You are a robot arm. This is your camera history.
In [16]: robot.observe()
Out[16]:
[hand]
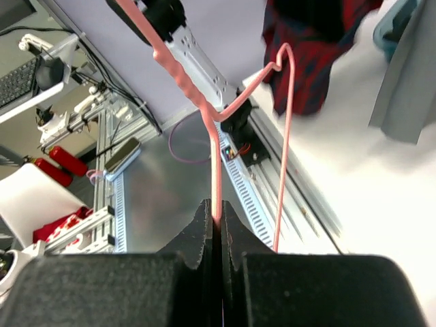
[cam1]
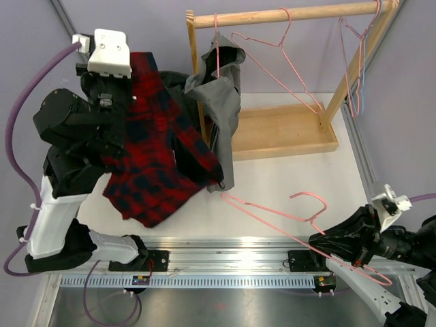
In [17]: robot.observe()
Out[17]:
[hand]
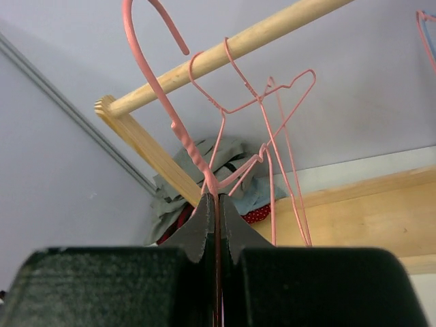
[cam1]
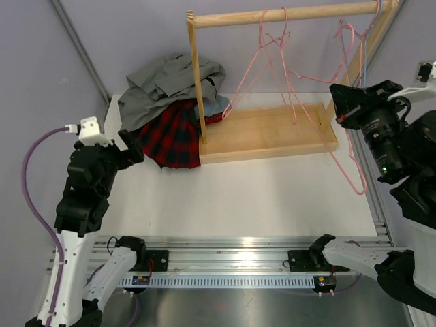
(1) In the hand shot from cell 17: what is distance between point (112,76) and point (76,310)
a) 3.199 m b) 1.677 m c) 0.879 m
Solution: c
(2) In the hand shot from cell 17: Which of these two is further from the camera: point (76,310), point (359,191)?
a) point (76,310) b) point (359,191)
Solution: b
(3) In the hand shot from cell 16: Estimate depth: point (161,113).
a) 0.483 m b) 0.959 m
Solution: b
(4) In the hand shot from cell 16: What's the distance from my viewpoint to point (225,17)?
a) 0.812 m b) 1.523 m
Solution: a
